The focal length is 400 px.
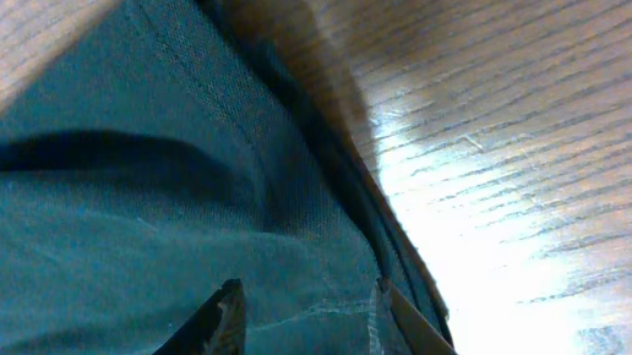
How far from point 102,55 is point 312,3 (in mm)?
71

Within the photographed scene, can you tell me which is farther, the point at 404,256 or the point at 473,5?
the point at 404,256

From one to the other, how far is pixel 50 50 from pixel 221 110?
0.230 ft

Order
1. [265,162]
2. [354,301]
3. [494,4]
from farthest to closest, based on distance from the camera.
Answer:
[354,301]
[265,162]
[494,4]

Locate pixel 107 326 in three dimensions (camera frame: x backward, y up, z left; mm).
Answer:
(-178, -67, 94)

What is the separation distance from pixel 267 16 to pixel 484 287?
118 mm

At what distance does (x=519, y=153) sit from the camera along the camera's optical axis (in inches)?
4.78

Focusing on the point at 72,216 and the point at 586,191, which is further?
the point at 72,216

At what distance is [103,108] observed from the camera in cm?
13.3

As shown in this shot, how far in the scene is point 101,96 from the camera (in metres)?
0.13

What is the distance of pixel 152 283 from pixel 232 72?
0.312 feet

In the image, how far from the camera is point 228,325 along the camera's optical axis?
8.1 cm

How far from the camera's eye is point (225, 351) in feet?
0.26

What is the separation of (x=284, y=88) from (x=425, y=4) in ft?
0.15

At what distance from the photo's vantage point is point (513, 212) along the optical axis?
130mm

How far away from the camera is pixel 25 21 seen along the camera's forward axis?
0.440ft

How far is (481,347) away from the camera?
0.510 ft

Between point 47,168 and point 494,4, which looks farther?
point 47,168

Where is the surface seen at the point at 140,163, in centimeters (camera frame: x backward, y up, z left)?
(-13.9, 0.5, 6.2)

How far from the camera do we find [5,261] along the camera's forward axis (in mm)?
169

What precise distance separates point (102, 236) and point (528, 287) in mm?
157

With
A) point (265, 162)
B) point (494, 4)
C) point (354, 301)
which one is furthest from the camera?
point (354, 301)

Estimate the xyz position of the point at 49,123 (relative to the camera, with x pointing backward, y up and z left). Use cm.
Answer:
(-13.9, 2.0, 9.6)
